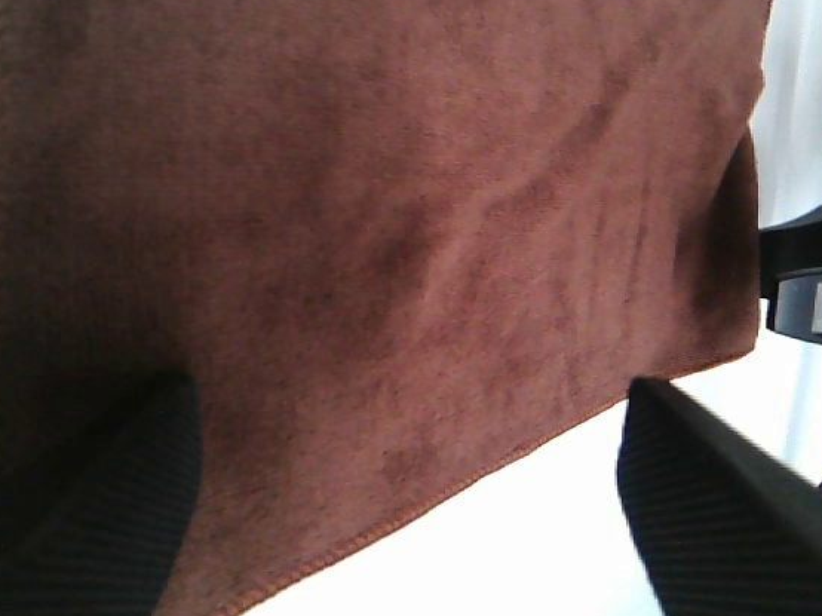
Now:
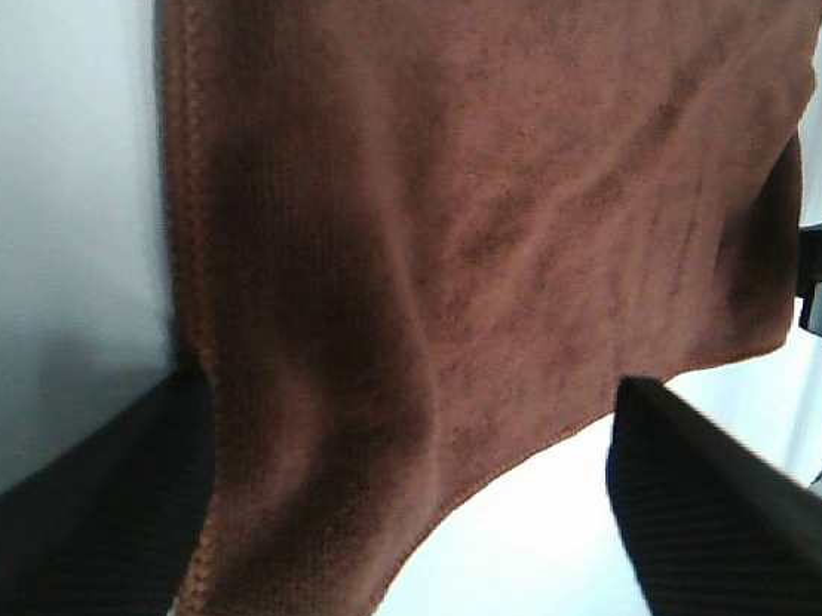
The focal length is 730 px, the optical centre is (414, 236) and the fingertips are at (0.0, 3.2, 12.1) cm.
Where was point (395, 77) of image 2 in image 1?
[272, 76]
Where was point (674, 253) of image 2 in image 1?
[625, 259]
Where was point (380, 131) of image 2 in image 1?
[254, 133]
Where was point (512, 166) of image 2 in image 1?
[424, 170]
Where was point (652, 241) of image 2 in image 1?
[598, 247]
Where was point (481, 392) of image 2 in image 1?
[412, 411]
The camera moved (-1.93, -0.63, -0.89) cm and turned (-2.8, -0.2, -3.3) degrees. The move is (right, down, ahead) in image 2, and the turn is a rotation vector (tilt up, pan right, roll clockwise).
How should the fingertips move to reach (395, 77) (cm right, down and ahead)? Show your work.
In image 1: (272, 76)
Lens distortion: small
Without the rotation = (272, 76) rotated by (2.8, 0.2, 3.3) degrees = (283, 30)
Shift in x = 283 - 395 = -112 px
Pixels from centre = 283 - 414 = -131 px
Depth = (focal length · move right - pixels from centre · move ahead) / shift = (730 · (-1.93) - (-131) · (-0.89)) / (-112) = (-1408.9 - 116.59) / (-112) = -1525.49 / (-112) = 13.6 cm
Right of the camera = (x - centre x) · depth / focal length = (395 - 414) · 13.6 / 730 = -0.4 cm
Down from the camera = (y - centre y) · depth / focal length = (77 - 236) · 13.6 / 730 = -3.0 cm
Offset = (right, down, depth) - fingertips = (-0.4, -3.0, 13.6) - (0.0, 3.2, 12.1) = (-0.4, -6.2, 1.5) cm
Between the fingers? no
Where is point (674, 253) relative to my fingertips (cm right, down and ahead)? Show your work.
In image 1: (625, 259)
Lens distortion: small
Without the rotation = (625, 259) rotated by (2.8, 0.2, 3.3) degrees = (627, 236)
Shift in x = 627 - 674 = -47 px
Pixels from centre = 627 - 414 = 213 px
Depth = (focal length · move right - pixels from centre · move ahead) / shift = (730 · (-1.93) - 213 · (-0.89)) / (-47) = (-1408.9 - (-189.57)) / (-47) = -1219.33 / (-47) = 25.9 cm
Right of the camera = (x - centre x) · depth / focal length = (674 - 414) · 25.9 / 730 = 9.2 cm
Down from the camera = (y - centre y) · depth / focal length = (253 - 236) · 25.9 / 730 = 0.6 cm
Offset = (right, down, depth) - fingertips = (9.2, 0.6, 25.9) - (0.0, 3.2, 12.1) = (9.2, -2.6, 13.8) cm
Between the fingers? no
